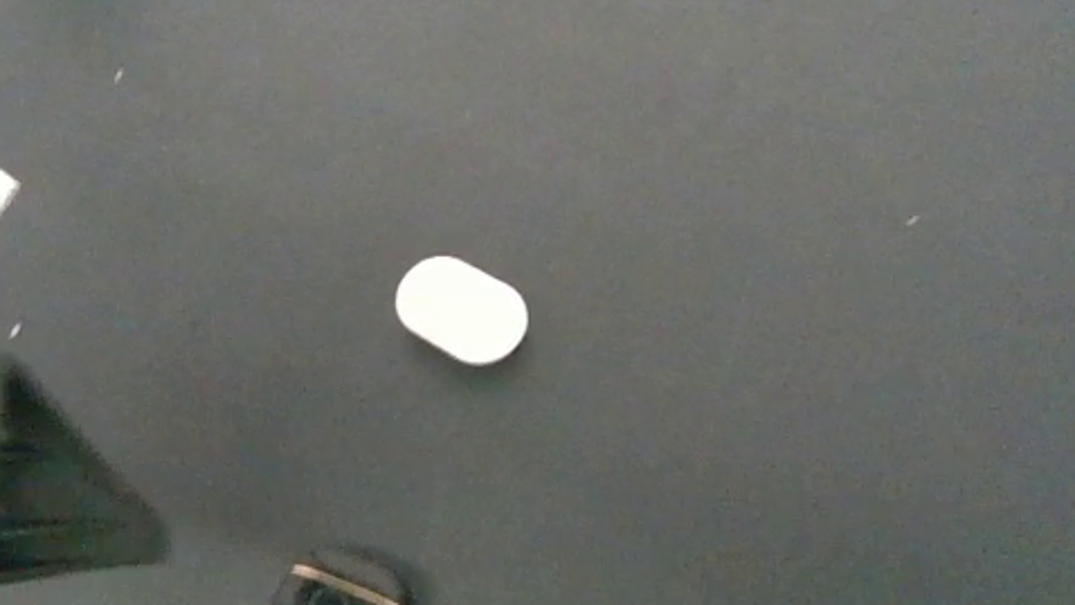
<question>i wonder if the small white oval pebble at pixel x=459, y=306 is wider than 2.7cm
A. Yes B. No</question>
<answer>A.</answer>
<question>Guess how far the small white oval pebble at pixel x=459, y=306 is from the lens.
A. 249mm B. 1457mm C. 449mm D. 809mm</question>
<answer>C.</answer>
